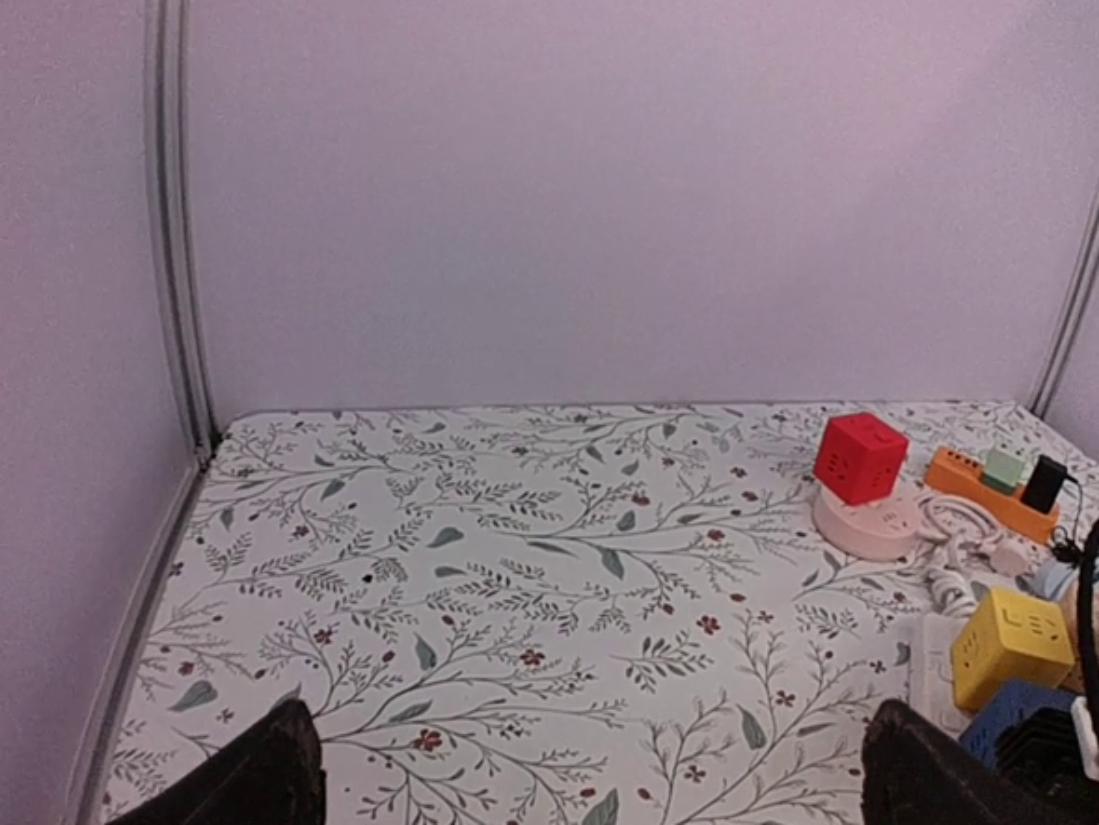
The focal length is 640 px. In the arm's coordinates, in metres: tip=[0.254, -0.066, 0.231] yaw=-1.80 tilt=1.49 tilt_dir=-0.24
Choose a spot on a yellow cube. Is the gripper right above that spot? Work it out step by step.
Yellow cube: pixel (1016, 635)
Going straight down, the gripper lands: below the picture
Offset right in the picture: about 0.277 m
Offset up in the picture: about 0.153 m
Picture right, in the arm's axes = (cos(yaw), sin(yaw)) = (cos(-1.80), sin(-1.80)) = (-0.227, -0.974)
Picture up, in the arm's axes = (-sin(yaw), cos(yaw)) = (0.974, -0.227)
Move = offset right * picture right + offset up * picture up = 0.277 * (-0.227, -0.974) + 0.153 * (0.974, -0.227) = (0.086, -0.305) m
Target = tip + move = (0.254, -0.066) + (0.086, -0.305) = (0.340, -0.371) m
Length of the move = sqrt(0.086^2 + (-0.305)^2) = 0.317 m
Lined up (within 0.02 m)? 0.317 >= 0.02, so no
